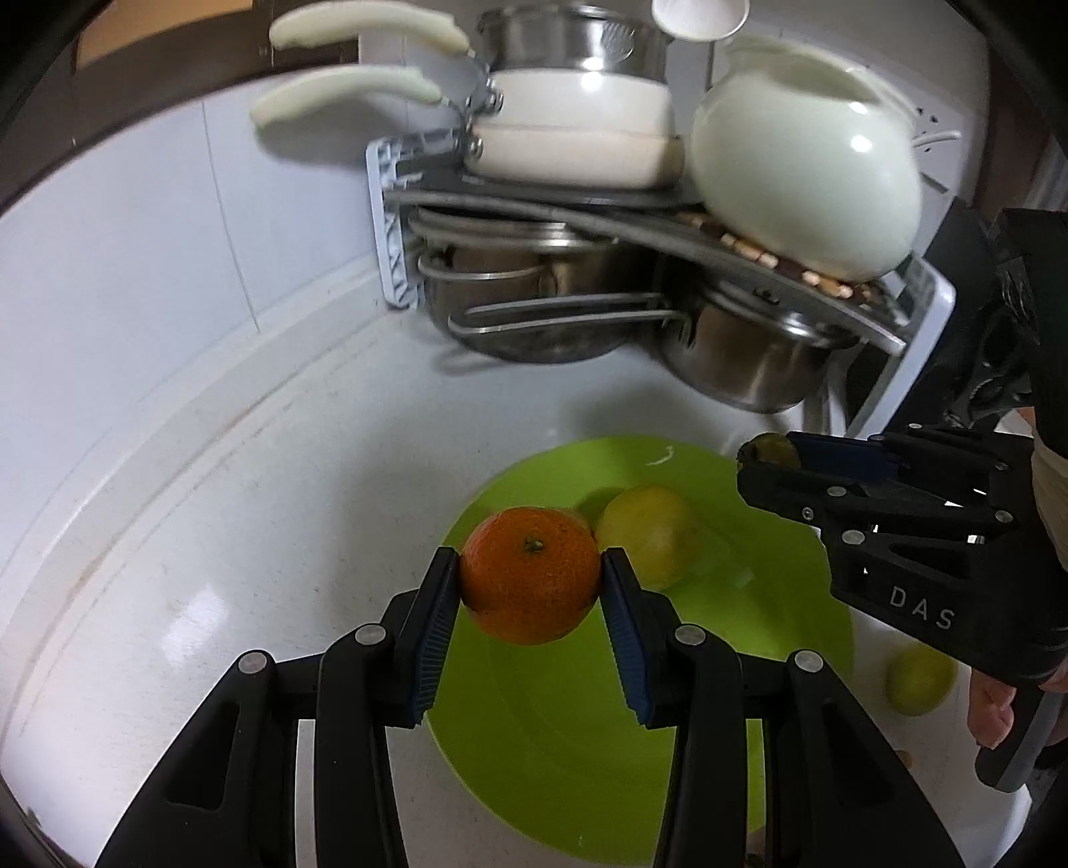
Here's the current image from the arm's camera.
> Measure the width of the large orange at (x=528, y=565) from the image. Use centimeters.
3.6 centimeters.
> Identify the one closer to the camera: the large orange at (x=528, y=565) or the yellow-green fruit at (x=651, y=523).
The large orange.
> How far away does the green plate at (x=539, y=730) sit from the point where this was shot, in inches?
5.5 inches.
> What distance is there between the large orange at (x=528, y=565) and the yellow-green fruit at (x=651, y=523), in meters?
0.083 meters.
